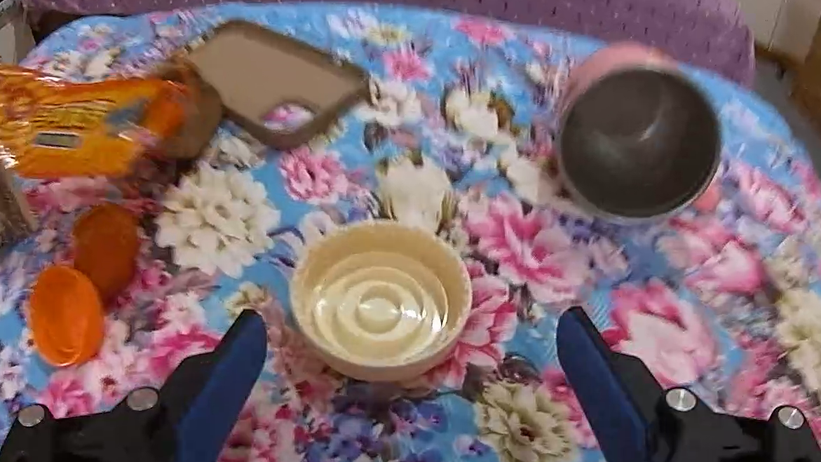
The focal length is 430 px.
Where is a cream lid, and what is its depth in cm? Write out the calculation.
Pixel: (381, 319)
Edges: (290, 298), (471, 304)
Span in the image = √((471 − 290)² + (304 − 298)²) = 181 px
True span ≈ 5.9 cm
Distance from the camera = focal length × true span ÷ span in the image = 430 × 5.9 ÷ 181 = 14.0 cm
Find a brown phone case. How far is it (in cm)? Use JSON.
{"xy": [282, 84], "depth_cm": 24.5}
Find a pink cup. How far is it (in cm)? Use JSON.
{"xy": [640, 140], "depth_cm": 18.8}
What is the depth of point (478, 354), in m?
0.14
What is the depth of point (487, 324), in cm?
14.9
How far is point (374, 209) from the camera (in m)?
0.19
